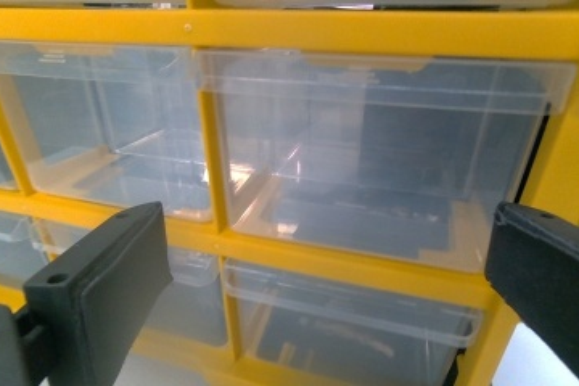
Operator: How wide do my fingers need to spread to hold the drawer seen at (375, 147)? (in m) A rough figure will do.
Robot: The estimated width of the drawer seen at (375, 147) is 0.11 m.
Operator: Compute the depth of the drawer seen at (375, 147) in camera coordinates. (in m) A rough figure will do.
Robot: In this image, the depth of the drawer seen at (375, 147) is roughly 0.13 m.
